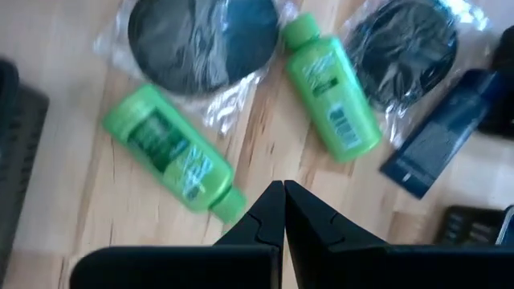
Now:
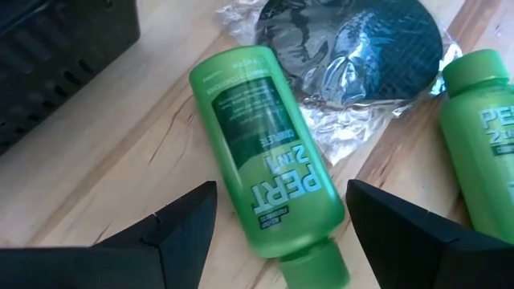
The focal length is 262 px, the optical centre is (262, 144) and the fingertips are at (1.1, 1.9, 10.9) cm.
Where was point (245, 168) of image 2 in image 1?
[166, 173]
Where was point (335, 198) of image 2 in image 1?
[226, 165]
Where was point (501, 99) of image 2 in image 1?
[312, 56]
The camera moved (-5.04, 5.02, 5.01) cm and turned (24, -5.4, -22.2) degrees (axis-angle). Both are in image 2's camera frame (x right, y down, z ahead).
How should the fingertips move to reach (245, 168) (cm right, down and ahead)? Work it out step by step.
In image 1: (166, 173)
Lens distortion: small
With the camera's turn undone = (166, 173) rotated by (-24, 5.4, 22.2) degrees = (158, 251)
Shift in x = 158 − 245 = -87 px
Pixels from centre = 158 − 262 = -104 px
Depth = (focal length × move right − pixels from centre × move ahead) ÷ shift = (262 × (-5.04) − (-104) × 5.01) ÷ (-87) = (-1320.48 − (-521.04)) ÷ (-87) = -799.44 ÷ (-87) = 9.2 cm
Right of the camera = (x − centre x) × depth ÷ focal length = (245 − 262) × 9.2 ÷ 262 = -0.6 cm
Down from the camera = (y − centre y) × depth ÷ focal length = (168 − 144) × 9.2 ÷ 262 = 0.8 cm
Offset = (right, down, depth) − fingertips = (-0.6, 0.8, 9.2) − (1.1, 1.9, 10.9) = (-1.7, -1.1, -1.7) cm
Between the fingers? maybe
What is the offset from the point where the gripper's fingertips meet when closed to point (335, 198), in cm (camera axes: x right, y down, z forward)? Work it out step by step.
In image 1: (226, 165)
Lens distortion: small
With the camera's turn undone = (226, 165) rotated by (-24, 5.4, 22.2) degrees = (219, 270)
Shift in x = 219 − 335 = -116 px
Pixels from centre = 219 − 262 = -43 px
Depth = (focal length × move right − pixels from centre × move ahead) ÷ shift = (262 × (-5.04) − (-43) × 5.01) ÷ (-116) = (-1320.48 − (-215.43)) ÷ (-116) = -1105.05 ÷ (-116) = 9.5 cm
Right of the camera = (x − centre x) × depth ÷ focal length = (335 − 262) × 9.5 ÷ 262 = 2.6 cm
Down from the camera = (y − centre y) × depth ÷ focal length = (198 − 144) × 9.5 ÷ 262 = 2.0 cm
Offset = (right, down, depth) − fingertips = (2.6, 2.0, 9.5) − (1.1, 1.9, 10.9) = (1.5, 0.1, -1.4) cm
Between the fingers? yes
